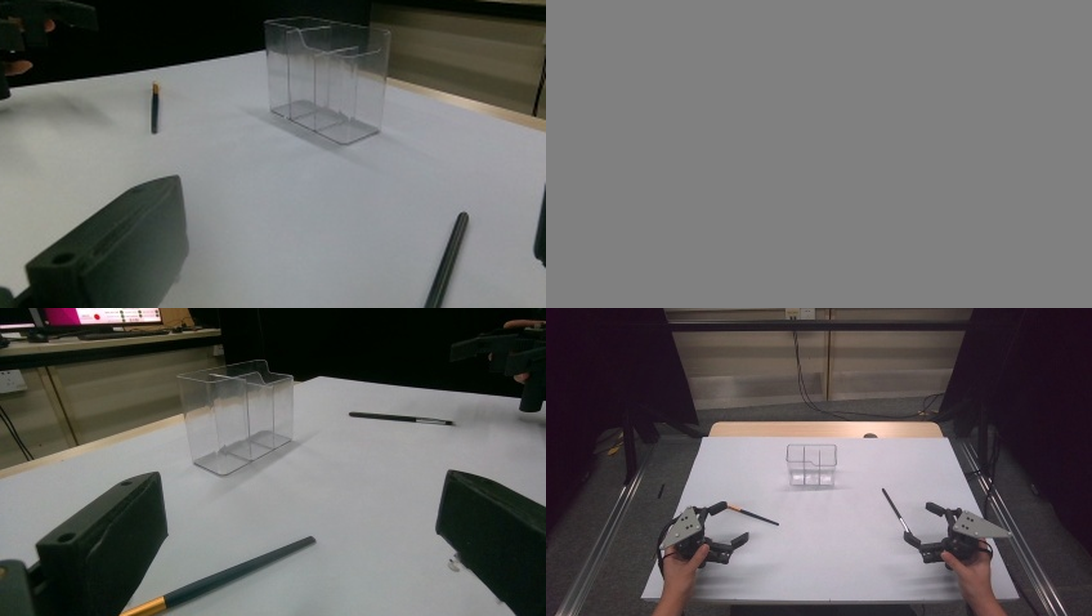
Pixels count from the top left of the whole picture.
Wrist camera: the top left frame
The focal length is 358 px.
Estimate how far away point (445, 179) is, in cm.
29.2
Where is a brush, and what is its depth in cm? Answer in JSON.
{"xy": [440, 285], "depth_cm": 18.8}
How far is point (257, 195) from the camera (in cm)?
26.7
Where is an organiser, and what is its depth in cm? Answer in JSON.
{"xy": [329, 78], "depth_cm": 32.3}
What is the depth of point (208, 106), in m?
0.430
